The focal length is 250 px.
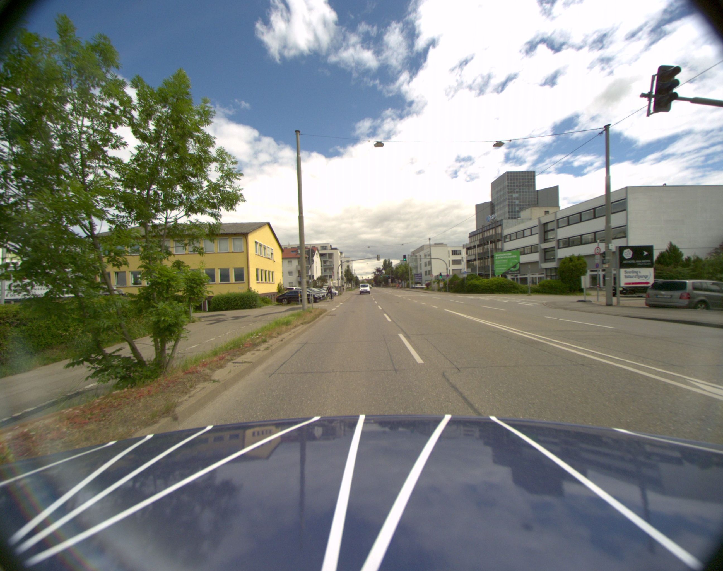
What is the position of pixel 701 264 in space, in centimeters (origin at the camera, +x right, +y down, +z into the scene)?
(3857, -269, 2887)

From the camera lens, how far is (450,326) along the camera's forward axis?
9502mm

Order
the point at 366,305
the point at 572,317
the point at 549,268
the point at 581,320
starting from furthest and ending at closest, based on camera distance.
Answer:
the point at 549,268, the point at 366,305, the point at 572,317, the point at 581,320

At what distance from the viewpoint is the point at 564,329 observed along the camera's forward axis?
28.5 ft

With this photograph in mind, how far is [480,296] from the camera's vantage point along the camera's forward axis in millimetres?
28487

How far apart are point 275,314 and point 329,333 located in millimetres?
10868

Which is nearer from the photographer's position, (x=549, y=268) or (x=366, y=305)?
(x=366, y=305)

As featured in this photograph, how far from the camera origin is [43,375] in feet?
24.0

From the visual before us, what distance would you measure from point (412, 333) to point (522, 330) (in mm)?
3702

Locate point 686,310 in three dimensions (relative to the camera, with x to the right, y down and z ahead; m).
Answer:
(14.61, 1.00, 11.45)

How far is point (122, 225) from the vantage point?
3.56 m

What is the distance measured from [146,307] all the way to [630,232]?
48318mm

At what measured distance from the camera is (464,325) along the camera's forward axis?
9.70 meters

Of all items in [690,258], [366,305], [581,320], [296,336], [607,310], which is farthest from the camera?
[690,258]

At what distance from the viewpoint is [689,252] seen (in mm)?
33460

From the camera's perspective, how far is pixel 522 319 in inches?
434

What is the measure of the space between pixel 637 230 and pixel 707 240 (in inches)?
395

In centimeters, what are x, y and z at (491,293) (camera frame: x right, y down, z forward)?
(1618, 59, 3200)

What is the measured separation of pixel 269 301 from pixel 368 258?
1721 cm

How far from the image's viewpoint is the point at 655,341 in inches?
265

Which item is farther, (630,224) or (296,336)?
(630,224)

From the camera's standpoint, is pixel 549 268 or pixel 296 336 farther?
pixel 549 268

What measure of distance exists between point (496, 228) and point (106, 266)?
6673 centimetres
